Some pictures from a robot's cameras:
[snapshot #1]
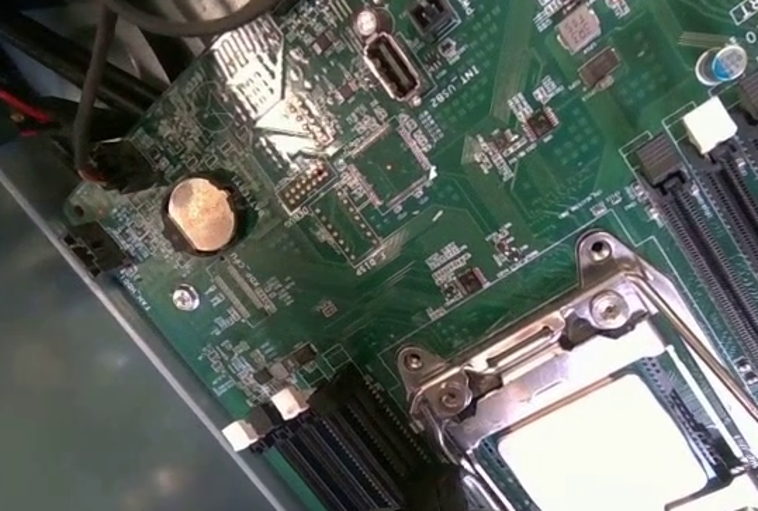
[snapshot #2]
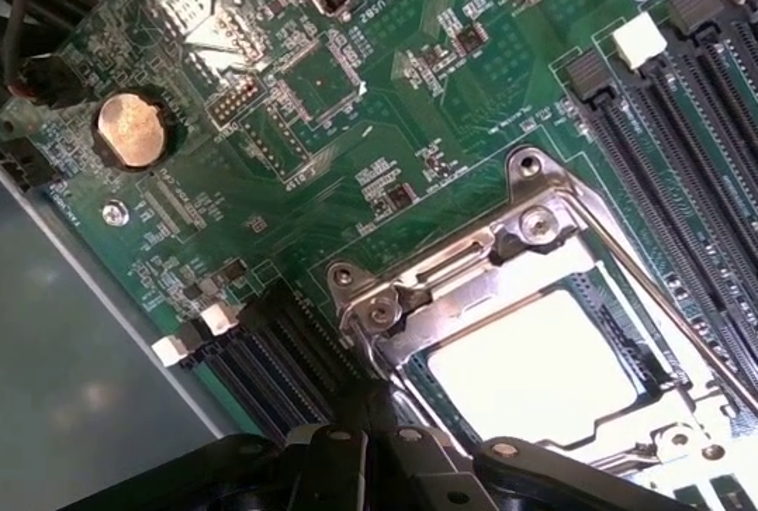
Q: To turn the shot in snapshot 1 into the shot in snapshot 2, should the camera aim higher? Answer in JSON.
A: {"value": "no"}
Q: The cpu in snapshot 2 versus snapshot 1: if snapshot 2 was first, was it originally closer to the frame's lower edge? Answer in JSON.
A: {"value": "no"}
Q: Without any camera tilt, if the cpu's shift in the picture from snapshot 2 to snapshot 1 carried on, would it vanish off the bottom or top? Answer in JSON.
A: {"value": "bottom"}
